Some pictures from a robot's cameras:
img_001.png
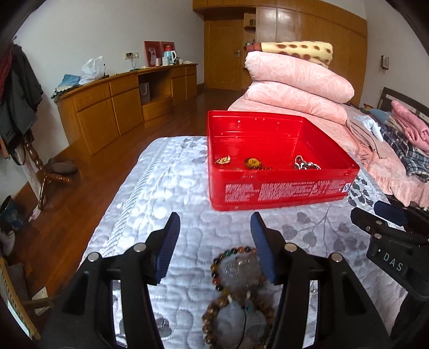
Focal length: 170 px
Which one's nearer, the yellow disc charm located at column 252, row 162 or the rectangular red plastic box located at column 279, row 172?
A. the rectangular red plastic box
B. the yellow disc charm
A.
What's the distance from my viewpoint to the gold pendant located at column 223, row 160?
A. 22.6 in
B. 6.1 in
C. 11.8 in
C.
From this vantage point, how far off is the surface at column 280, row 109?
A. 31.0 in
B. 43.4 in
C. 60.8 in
A.
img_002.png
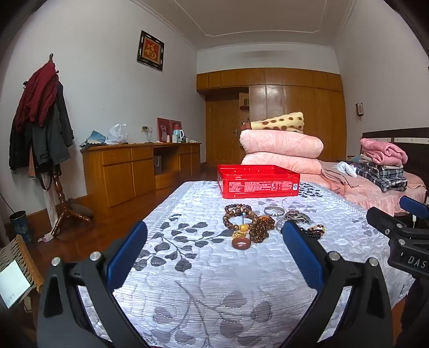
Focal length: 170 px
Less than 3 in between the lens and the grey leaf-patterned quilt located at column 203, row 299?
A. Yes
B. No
B.
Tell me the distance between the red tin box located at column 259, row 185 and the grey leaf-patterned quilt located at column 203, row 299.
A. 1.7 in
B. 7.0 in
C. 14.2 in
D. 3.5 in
C.
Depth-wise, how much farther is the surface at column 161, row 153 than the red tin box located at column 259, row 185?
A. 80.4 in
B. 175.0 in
A.
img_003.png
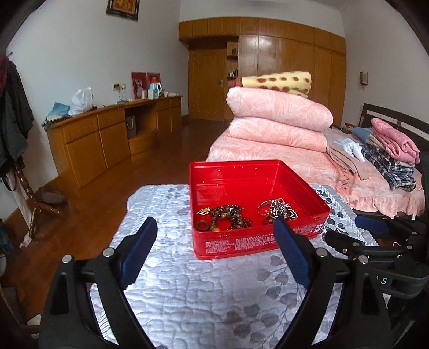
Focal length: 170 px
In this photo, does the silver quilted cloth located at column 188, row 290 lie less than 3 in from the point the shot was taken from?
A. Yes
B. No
B.
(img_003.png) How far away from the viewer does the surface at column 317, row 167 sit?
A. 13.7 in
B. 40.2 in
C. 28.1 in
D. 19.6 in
C.
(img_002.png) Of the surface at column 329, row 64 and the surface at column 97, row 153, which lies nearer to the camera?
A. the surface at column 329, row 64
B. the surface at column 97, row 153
B.
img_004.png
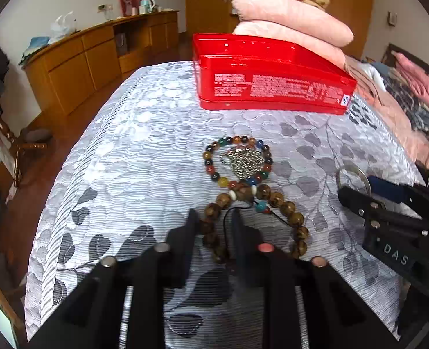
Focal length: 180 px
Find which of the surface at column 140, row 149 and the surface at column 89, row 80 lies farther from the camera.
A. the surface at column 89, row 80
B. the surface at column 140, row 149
A.
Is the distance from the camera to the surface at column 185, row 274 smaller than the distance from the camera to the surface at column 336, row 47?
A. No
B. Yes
B.
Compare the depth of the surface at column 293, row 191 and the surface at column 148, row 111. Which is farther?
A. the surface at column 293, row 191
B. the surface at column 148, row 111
B.
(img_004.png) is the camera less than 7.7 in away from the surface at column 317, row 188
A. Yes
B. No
A.
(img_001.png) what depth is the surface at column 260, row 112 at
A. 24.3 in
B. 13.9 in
B.
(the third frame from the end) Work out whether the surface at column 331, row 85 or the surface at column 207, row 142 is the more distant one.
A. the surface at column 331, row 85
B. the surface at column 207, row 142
B.
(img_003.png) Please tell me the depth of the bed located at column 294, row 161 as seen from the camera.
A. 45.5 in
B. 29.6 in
B.
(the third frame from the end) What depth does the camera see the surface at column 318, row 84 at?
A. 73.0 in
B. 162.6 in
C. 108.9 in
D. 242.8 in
C.
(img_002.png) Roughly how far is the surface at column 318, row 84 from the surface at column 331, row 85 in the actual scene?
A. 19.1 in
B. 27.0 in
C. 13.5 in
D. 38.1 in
C.
